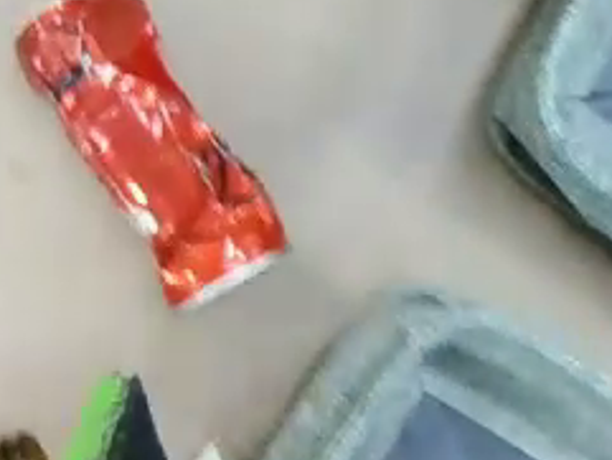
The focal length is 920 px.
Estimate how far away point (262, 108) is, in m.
0.37
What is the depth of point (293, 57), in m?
0.37
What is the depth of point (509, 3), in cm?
39.0
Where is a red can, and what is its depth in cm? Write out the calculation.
Pixel: (151, 148)
Endpoints: (96, 175), (197, 111)
Apparent size = sqrt((197 - 96)**2 + (175 - 111)**2) = 120 px
Physical size ~ 4.4 cm
Depth = focal length * physical size / apparent size = 920 * 4.4 / 120 = 33.7 cm
